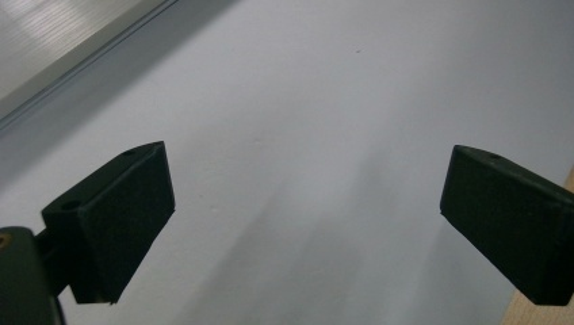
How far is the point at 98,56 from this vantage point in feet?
0.65

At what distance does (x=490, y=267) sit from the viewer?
0.12m

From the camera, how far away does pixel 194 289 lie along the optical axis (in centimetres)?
12.5

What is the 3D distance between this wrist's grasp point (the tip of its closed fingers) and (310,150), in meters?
0.04

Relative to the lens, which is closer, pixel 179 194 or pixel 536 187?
pixel 536 187

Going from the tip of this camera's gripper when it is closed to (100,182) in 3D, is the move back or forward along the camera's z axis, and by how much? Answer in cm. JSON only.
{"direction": "back", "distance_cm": 3.9}

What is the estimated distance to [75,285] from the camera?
0.07 m

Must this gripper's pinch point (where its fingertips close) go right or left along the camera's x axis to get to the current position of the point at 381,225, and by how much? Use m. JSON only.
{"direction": "right", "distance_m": 0.033}

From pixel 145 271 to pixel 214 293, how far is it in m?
0.03

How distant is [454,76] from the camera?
171 millimetres

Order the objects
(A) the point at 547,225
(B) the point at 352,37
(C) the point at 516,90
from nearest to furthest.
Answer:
1. (A) the point at 547,225
2. (C) the point at 516,90
3. (B) the point at 352,37

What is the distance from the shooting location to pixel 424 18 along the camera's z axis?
197mm

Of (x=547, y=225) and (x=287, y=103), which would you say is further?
(x=287, y=103)

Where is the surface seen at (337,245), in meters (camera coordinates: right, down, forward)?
(0.022, 0.037, 0.130)

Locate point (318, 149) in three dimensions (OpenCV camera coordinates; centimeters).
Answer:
(1.7, -0.7, 15.4)

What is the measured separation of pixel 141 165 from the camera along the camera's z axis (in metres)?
0.08

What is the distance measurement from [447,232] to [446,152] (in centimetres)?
4.2

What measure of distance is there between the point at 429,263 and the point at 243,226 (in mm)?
83

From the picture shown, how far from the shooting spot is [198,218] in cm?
14.1

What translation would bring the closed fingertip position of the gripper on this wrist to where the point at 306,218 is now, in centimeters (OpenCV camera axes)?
(-0.1, 2.4, 2.5)

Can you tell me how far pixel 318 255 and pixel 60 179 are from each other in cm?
14.3

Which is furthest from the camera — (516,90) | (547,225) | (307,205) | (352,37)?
(352,37)

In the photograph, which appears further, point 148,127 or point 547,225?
point 148,127

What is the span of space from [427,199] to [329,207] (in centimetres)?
4.5

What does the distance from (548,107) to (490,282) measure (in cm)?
10.5

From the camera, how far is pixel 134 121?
173 mm

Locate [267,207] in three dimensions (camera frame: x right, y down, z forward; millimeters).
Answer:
(-9, 22, 141)
